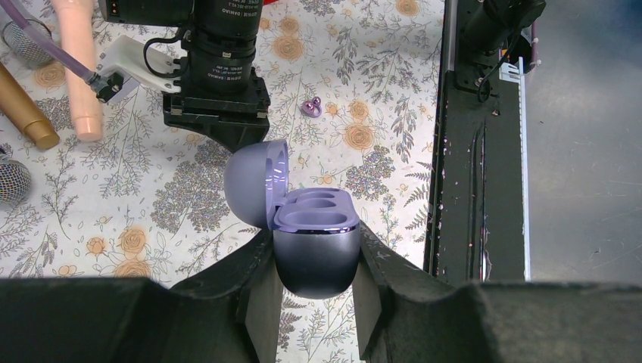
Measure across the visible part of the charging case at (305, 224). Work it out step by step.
Physical size ≈ 6.1 cm
Endpoints: (250, 145), (348, 285)
Apparent size = √((348 − 250)² + (285 − 145)²) = 171 px
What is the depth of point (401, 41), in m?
0.514
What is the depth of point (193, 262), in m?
0.375
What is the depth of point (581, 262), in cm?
43.7
